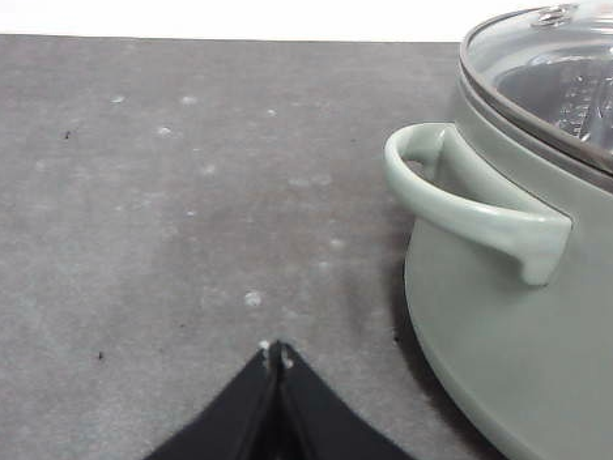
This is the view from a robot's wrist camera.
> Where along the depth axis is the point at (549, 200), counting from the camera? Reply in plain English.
Depth: 7.2 in.
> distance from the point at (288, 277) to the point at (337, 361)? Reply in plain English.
Roughly 2.7 in.
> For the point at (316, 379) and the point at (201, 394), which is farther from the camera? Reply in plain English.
The point at (201, 394), it's more distant.
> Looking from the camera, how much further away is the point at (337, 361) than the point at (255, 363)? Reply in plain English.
6.8 in.
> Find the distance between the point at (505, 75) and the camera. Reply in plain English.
About 11.0 in.
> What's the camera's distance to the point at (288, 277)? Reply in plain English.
Close to 13.5 in.
